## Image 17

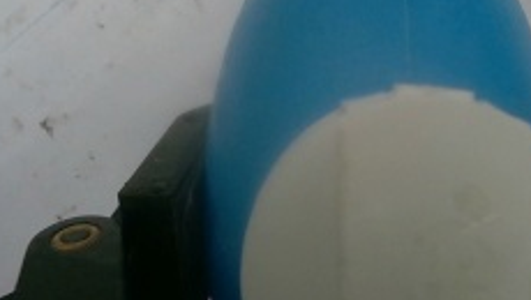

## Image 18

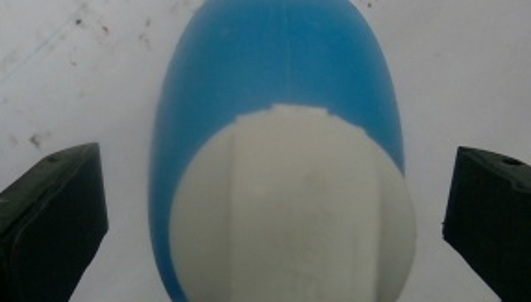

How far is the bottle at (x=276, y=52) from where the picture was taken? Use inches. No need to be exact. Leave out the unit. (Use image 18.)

3

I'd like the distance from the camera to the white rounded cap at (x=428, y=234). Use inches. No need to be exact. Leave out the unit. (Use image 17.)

2

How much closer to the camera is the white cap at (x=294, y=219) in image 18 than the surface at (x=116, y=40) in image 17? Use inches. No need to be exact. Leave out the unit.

7

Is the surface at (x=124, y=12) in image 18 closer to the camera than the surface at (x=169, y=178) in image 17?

Nope

